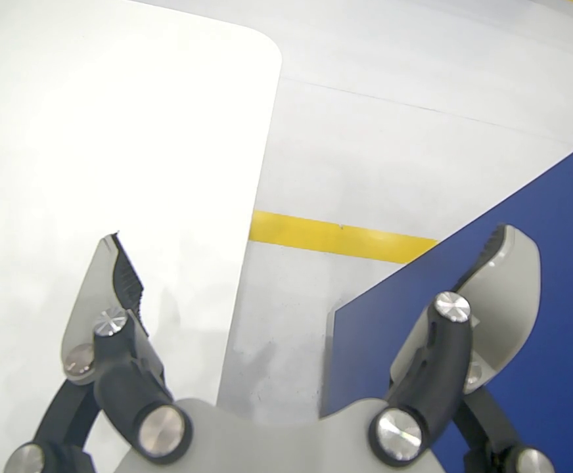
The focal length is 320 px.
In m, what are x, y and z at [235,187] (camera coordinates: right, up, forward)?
(-0.042, 0.040, 0.254)

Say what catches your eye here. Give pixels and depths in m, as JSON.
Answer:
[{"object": "white rounded tabletop", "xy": [83, 99], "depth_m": 0.265}]

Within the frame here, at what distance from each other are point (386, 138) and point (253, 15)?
0.791 m

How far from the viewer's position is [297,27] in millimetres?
1277

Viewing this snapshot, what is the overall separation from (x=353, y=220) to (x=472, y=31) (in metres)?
1.380

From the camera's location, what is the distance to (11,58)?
27.1cm

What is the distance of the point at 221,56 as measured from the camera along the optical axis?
316 millimetres

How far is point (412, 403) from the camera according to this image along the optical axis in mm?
67

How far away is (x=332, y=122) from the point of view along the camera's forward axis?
42.99 inches

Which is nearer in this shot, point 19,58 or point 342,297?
point 19,58

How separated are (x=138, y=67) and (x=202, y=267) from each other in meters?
0.212

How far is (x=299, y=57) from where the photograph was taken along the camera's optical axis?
3.945 ft

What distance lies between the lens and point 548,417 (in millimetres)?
189

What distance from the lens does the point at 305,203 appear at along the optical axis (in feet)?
3.135

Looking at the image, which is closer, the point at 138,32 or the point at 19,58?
the point at 19,58

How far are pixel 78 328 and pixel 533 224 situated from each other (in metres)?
0.303

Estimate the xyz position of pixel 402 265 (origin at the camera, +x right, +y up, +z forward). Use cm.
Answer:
(34.4, -8.7, 93.5)

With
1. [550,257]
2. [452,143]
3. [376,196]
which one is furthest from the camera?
[452,143]
